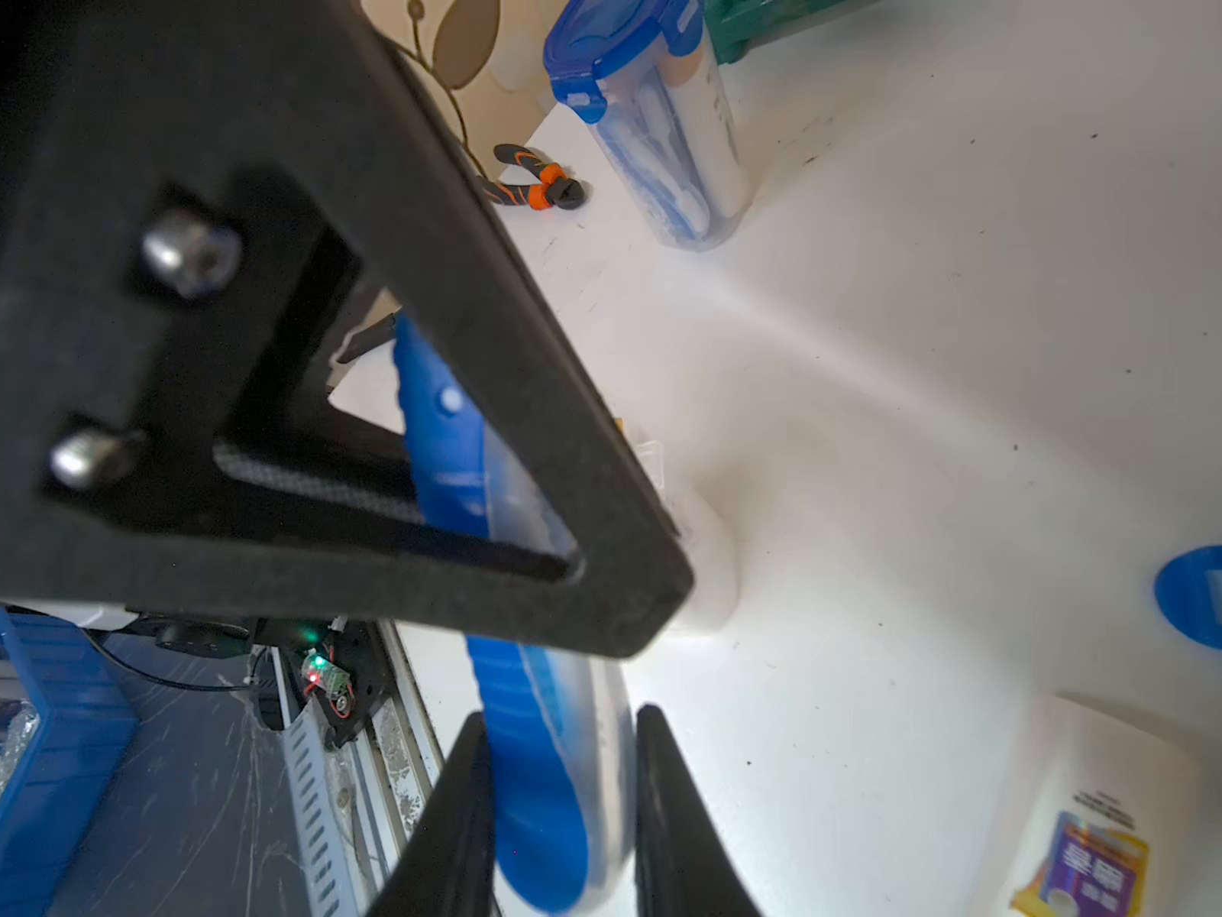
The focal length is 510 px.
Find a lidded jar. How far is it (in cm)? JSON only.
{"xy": [658, 120], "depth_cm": 28.7}
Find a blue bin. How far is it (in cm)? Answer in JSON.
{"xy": [9, 716], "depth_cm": 57.1}
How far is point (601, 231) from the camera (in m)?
0.418
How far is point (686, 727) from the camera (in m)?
0.252
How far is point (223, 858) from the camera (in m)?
0.394
